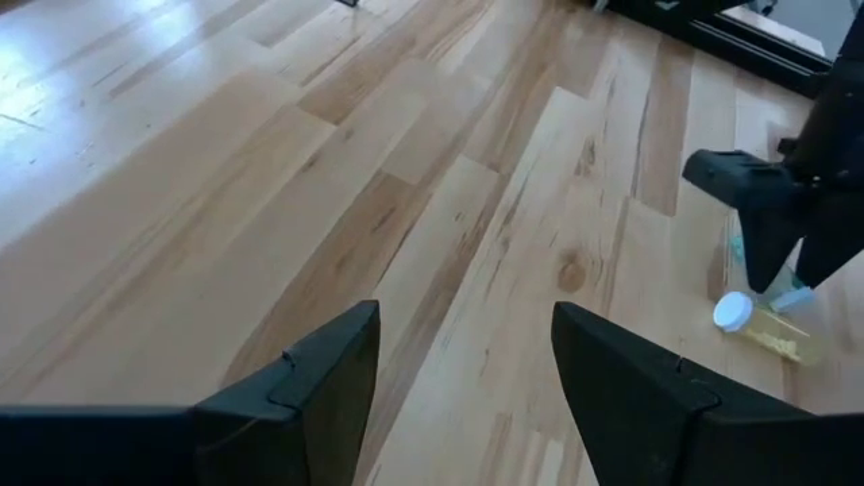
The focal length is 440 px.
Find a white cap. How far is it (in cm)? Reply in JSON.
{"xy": [733, 309], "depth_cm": 29.1}
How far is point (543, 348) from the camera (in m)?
0.26
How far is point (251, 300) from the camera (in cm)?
24.1
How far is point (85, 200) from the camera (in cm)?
25.1
